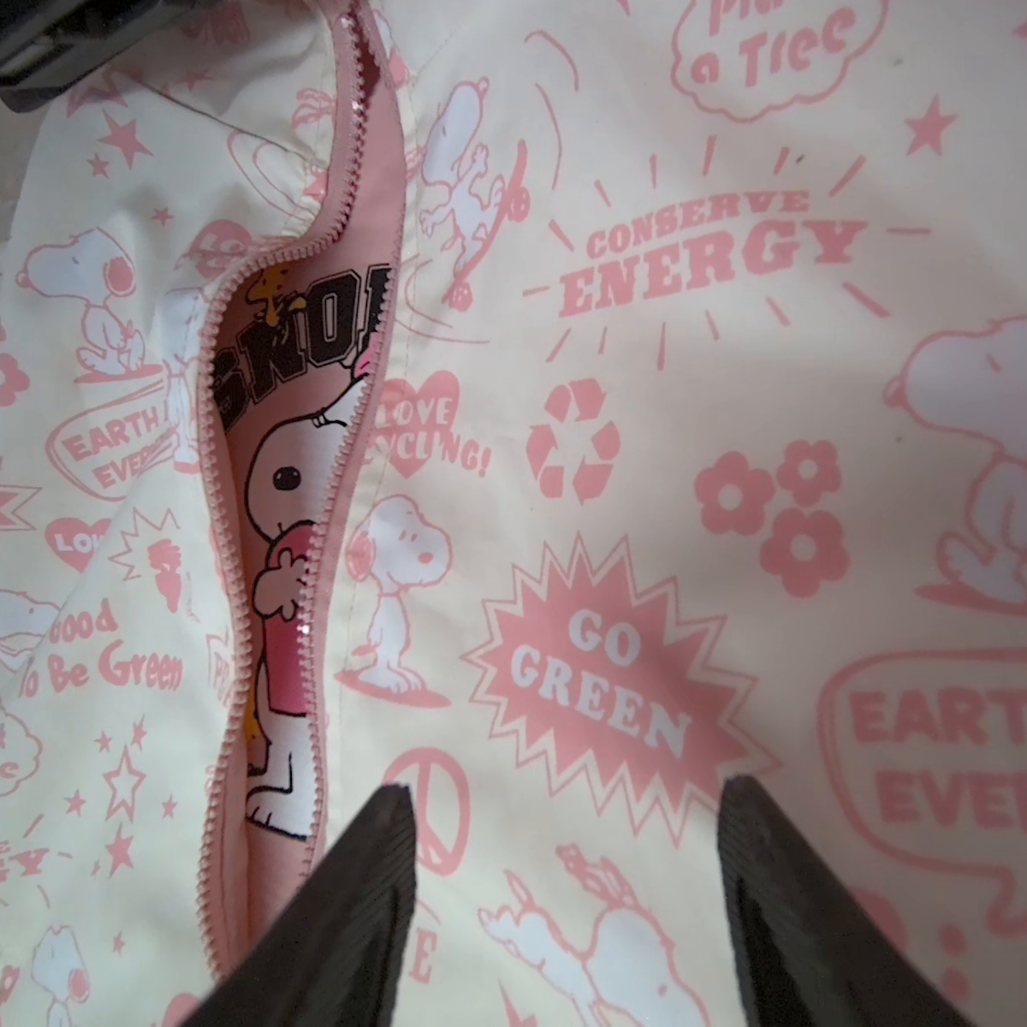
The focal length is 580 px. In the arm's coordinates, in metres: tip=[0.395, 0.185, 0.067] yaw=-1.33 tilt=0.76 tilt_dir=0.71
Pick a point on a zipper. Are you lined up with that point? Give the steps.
Zipper: pixel (328, 226)
Going straight down, the gripper lands at: (630, 778)
Offset right in the picture ~ -0.098 m
Offset up in the picture ~ 0.152 m
Picture right, in the arm's axes = (cos(yaw), sin(yaw)) = (cos(-1.33), sin(-1.33)) = (0.238, -0.971)
Picture up, in the arm's axes = (-sin(yaw), cos(yaw)) = (0.971, 0.238)
Move = offset right * picture right + offset up * picture up = -0.098 * (0.238, -0.971) + 0.152 * (0.971, 0.238) = (0.124, 0.131) m
New position = tip + move = (0.395, 0.185) + (0.124, 0.131) = (0.519, 0.316) m
Distance to move = sqrt(0.124**2 + 0.131**2) = 0.180 m
Lined up (within 0.02 m)? 0.180 >= 0.02, so no
